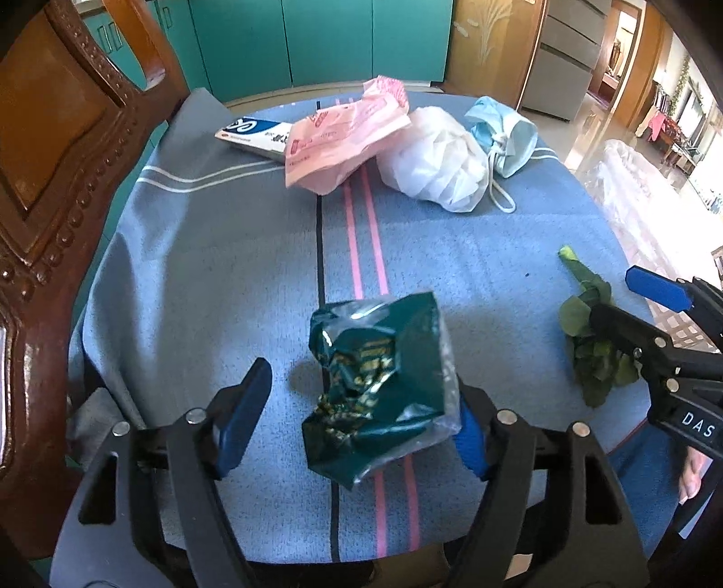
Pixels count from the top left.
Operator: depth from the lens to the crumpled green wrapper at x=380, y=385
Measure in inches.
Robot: It's roughly 3 inches from the lens.
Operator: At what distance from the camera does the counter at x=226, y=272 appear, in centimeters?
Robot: 16 centimeters.
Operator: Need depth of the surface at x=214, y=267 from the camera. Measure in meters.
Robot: 0.16 meters.
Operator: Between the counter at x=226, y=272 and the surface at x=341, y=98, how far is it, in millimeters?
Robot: It's about 225 millimeters.
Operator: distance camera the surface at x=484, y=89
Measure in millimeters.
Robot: It's about 908 millimeters away.
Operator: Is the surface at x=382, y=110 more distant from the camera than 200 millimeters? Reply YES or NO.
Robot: NO
